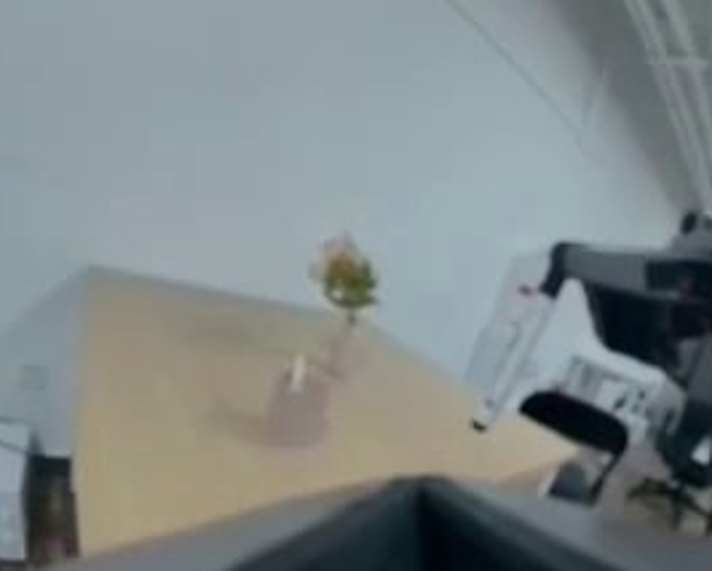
Find the depth of the spot at (649, 188).
Answer:
9.9ft
Between the spot at (73, 408) and the spot at (432, 33), which is at greater depth?
Answer:
The spot at (432, 33)
what's the real distance the spot at (507, 151) to the spot at (52, 363)
Answer:
6.7ft
How far off is the spot at (52, 363) from whoever took this picture?
Answer:
3.6ft
If you stretched a string from the spot at (73, 408) straight to the spot at (410, 414), how long would it be?
Answer:
3.5ft
Compute the depth of the spot at (410, 414) in camera coordinates.
Answer:
2.7ft
